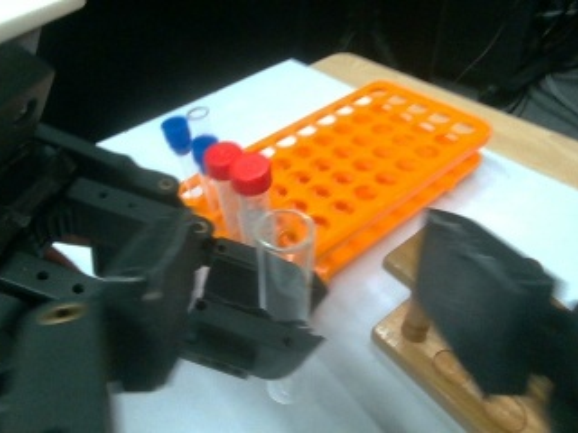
Prompt: Next: the surface at (98,76) or the surface at (387,349), which is closer to the camera?
[1] the surface at (98,76) [2] the surface at (387,349)
Response: [2]

Prompt: Quick sanity check: the surface at (544,152) more than 70 centimeters out from the camera?
[1] No [2] Yes
Response: [1]

Prompt: Estimate the camera's range to the surface at (264,275).
[1] 7.7 centimeters [2] 2.9 centimeters [3] 4.7 centimeters [4] 12.6 centimeters
Response: [4]

Prompt: Depth to the surface at (347,184), please.
[1] 12.2 centimeters [2] 8.0 centimeters [3] 28.4 centimeters [4] 18.6 centimeters
Response: [3]

Prompt: What's the depth to the surface at (300,307)?
[1] 4.5 centimeters [2] 13.0 centimeters [3] 7.6 centimeters
Response: [2]

Prompt: Judging from the image, how far is the surface at (347,184) from the surface at (387,349)?
[1] 11.3 centimeters [2] 19.6 centimeters
Response: [1]

